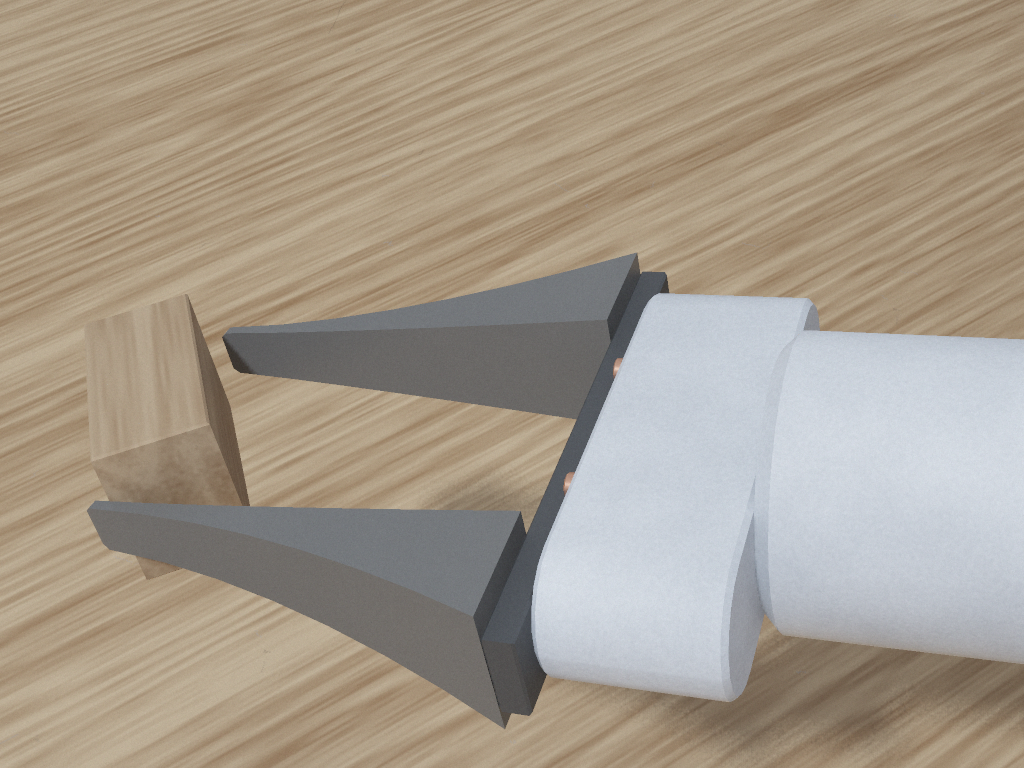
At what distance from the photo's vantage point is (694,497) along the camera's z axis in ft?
0.778

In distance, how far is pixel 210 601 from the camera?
0.519 meters

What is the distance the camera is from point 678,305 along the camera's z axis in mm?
283

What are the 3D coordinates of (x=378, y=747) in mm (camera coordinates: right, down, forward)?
(-46, 126, 484)

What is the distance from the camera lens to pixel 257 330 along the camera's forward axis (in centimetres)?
31.8

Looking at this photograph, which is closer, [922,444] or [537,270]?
[922,444]

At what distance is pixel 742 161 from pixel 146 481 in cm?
44.5

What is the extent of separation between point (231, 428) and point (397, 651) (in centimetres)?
9.0

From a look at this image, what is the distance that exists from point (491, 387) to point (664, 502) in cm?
7.6

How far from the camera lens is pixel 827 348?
0.241 metres

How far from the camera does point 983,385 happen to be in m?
0.225

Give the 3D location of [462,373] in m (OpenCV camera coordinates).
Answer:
(-0.011, -0.002, 0.305)

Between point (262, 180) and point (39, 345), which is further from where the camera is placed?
point (262, 180)

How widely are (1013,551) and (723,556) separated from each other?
4.5 centimetres

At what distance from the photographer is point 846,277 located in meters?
0.619

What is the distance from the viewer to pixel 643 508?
0.778 ft

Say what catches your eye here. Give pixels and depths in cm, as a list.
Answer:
- block (160, 413): 28.0 cm

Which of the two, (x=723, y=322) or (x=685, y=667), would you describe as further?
(x=723, y=322)
